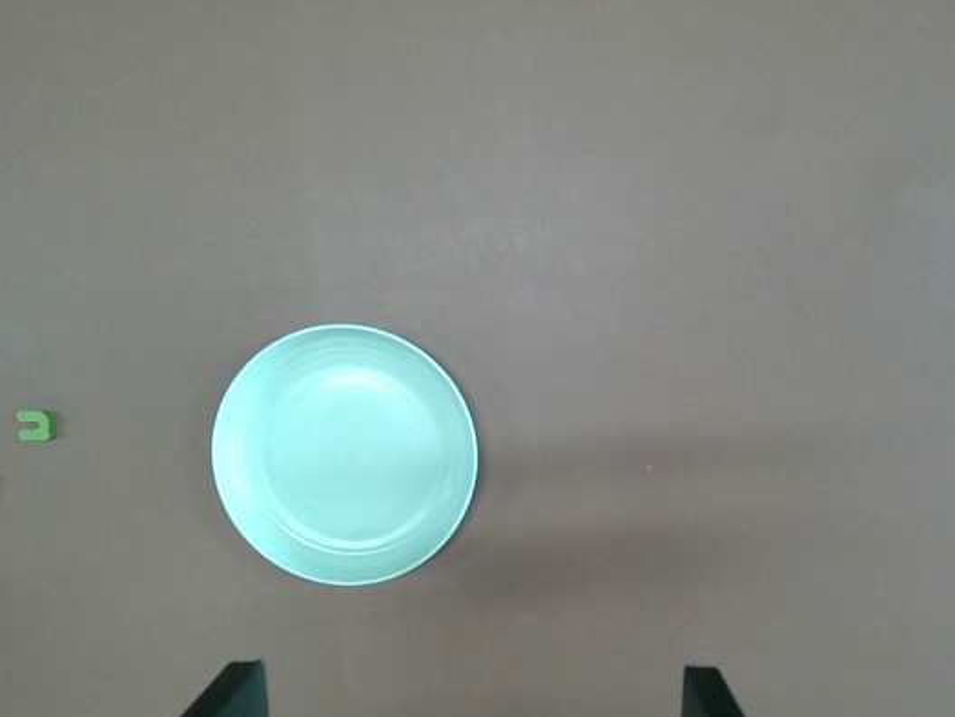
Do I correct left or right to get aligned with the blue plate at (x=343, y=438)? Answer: Left for the blue plate.
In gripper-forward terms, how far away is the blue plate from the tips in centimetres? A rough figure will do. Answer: 39 cm in the pointing direction.
